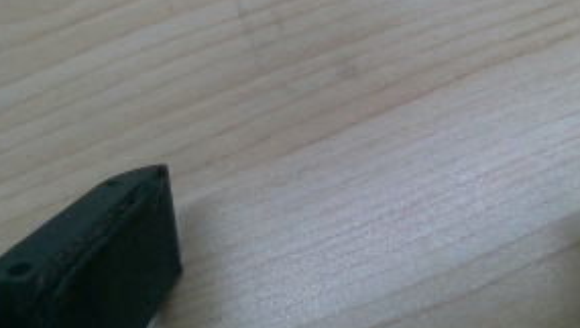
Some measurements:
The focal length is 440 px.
- Tell me the distance from the camera to the spot at 233,206.
A. 9 inches
B. 4 inches
- B
- What's the distance to the spot at 493,221 from the camera position? Round it.
- 4 inches
- Does the spot at 349,231 lie beyond 2 inches of the camera?
A. No
B. Yes
- B
- please estimate depth for the spot at 239,261
A. 14 inches
B. 4 inches
C. 7 inches
D. 2 inches
- B
- Tell me the distance from the viewpoint to the spot at 112,39.
A. 3 inches
B. 2 inches
C. 5 inches
- C
- Looking at this photo, is the spot at 471,314 or the spot at 27,90 farther from where the picture was taken?
A. the spot at 471,314
B. the spot at 27,90
- B
